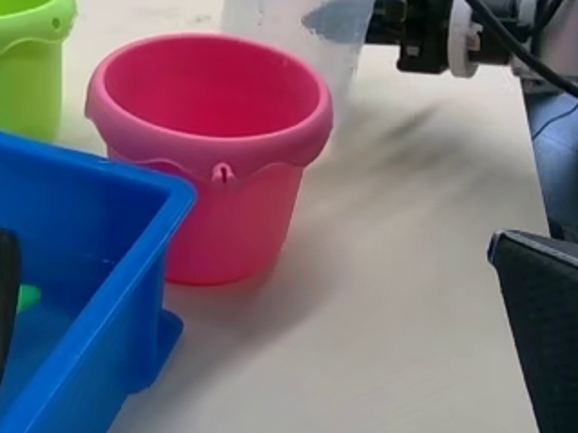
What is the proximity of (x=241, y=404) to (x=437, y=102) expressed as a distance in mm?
343

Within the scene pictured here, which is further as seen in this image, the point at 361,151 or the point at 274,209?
the point at 361,151

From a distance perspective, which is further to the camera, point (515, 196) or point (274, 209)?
point (515, 196)

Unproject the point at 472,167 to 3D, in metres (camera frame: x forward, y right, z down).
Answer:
(0.498, 0.124, -0.033)

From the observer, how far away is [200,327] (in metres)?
0.338

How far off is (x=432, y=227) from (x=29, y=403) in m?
0.290

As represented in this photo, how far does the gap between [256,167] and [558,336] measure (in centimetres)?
22.7

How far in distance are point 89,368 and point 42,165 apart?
10.1 centimetres

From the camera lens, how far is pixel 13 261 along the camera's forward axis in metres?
0.096

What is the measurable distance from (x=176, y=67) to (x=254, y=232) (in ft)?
0.383

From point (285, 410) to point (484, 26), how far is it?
27.0 centimetres

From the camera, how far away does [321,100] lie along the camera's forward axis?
339 millimetres

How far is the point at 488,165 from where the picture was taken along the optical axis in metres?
0.502

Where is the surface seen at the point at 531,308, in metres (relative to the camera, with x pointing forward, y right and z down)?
(0.094, 0.031, 0.012)

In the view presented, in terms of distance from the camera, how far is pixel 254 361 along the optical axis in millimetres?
327

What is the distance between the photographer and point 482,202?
0.463m

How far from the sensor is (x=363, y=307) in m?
0.369

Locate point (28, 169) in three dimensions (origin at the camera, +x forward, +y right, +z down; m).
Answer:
(0.297, -0.111, -0.020)

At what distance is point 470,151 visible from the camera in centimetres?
51.6

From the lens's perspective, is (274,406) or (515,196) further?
(515,196)

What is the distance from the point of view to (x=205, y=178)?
0.302m
